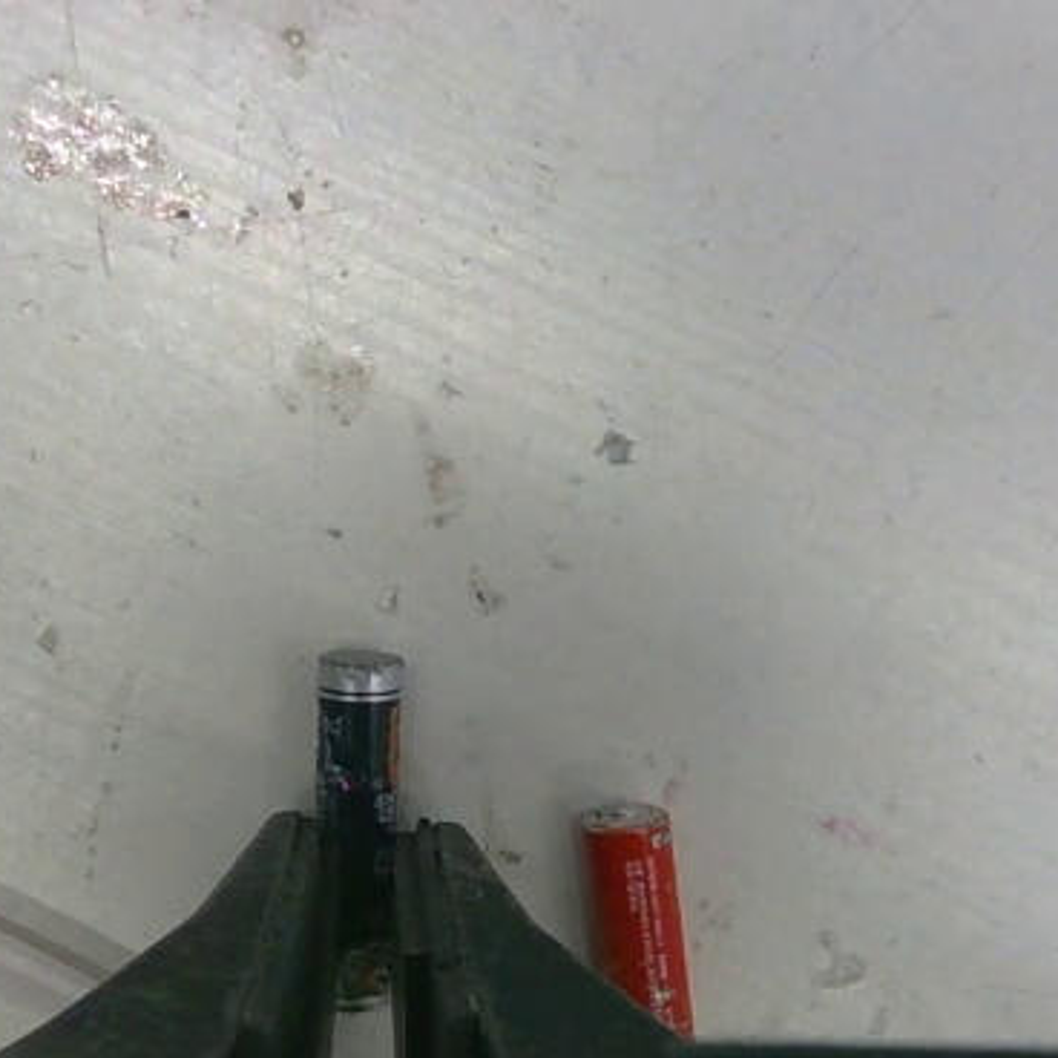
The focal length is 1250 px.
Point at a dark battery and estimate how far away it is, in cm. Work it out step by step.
Pixel: (357, 668)
Edge pixels: (360, 648), (360, 1004)
Apparent span = 1004 − 648 = 356 px
Actual span ≈ 4.3 cm
Distance = focal length × actual span ÷ apparent span = 1250 × 4.3 ÷ 356 = 15.1 cm
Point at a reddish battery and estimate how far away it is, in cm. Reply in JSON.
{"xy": [628, 846], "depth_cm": 14.3}
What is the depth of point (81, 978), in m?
0.153
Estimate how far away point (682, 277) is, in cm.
14.1
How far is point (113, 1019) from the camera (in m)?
0.085
